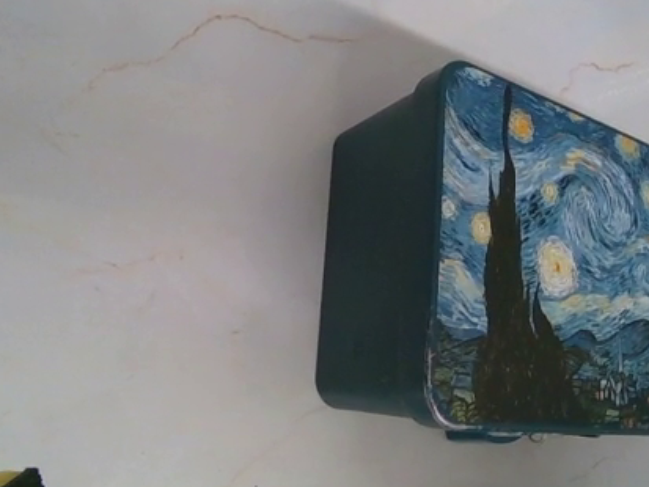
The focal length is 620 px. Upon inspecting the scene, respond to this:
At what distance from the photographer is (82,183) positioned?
22.0cm

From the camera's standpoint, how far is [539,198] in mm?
231

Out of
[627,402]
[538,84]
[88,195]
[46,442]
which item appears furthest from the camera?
[538,84]

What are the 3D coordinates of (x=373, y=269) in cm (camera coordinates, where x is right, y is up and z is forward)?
(1.8, -1.0, 23.0)

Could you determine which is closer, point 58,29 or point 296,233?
point 58,29

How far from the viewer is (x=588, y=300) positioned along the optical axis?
238mm

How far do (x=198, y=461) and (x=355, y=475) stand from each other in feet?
0.23

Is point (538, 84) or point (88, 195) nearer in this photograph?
point (88, 195)

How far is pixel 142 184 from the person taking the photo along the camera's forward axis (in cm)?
23.0

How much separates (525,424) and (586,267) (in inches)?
2.77

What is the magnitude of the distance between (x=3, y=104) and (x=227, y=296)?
0.10 meters

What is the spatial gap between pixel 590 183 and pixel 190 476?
0.633 feet

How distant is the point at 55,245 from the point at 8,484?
0.457 ft

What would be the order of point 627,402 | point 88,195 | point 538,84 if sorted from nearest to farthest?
point 88,195 < point 627,402 < point 538,84

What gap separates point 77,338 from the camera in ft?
0.69

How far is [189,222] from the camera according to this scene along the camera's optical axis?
237 millimetres

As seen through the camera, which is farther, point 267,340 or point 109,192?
point 267,340

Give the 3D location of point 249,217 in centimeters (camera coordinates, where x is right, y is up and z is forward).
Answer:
(-3.0, 1.0, 25.1)

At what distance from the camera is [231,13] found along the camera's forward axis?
0.859ft

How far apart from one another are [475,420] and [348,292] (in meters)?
0.07

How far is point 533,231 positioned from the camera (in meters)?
0.23

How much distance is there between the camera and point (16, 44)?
0.22 m

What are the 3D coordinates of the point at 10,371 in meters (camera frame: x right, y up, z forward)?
(-0.101, -0.041, 0.198)
